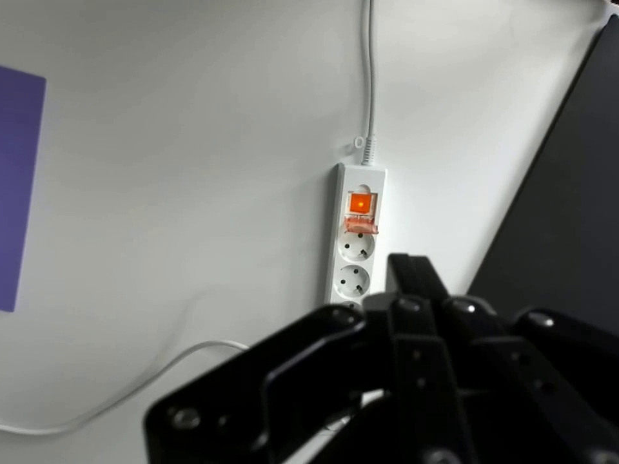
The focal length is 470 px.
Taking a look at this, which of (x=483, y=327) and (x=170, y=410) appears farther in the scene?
(x=483, y=327)

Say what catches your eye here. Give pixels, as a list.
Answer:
- white cable [124,397]

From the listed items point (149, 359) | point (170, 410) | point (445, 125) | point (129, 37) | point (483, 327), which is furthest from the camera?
point (149, 359)

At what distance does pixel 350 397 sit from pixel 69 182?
0.473 meters

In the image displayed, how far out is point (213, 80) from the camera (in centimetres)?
49.2

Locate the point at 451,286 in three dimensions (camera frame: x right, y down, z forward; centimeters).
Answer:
(17.3, 6.7, 57.1)

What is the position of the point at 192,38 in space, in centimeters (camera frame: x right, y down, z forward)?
(-11.7, -19.4, 48.1)

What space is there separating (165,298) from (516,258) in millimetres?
417

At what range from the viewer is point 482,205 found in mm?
550

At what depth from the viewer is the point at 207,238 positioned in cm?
53.4

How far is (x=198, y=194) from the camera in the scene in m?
0.521

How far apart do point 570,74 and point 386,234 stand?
27.1cm

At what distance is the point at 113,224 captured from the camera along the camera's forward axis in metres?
0.520

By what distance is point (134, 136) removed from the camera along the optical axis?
19.67 inches

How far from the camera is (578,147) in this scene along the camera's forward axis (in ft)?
1.753

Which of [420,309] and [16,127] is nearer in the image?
[420,309]

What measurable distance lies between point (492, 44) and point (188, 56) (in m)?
0.321

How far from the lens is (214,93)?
0.496 metres
